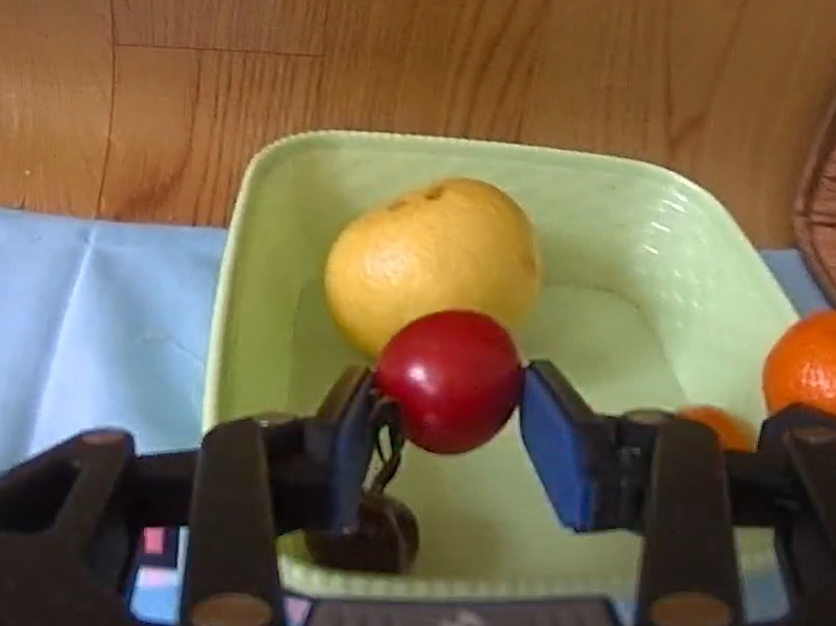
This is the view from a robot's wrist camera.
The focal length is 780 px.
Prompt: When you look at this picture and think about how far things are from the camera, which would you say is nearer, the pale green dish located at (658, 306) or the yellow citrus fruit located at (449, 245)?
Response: yellow citrus fruit

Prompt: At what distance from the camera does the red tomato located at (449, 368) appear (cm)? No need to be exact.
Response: 14

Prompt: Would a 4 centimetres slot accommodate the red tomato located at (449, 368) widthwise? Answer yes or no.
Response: yes

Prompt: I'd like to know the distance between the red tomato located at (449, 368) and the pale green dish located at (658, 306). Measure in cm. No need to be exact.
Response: 17

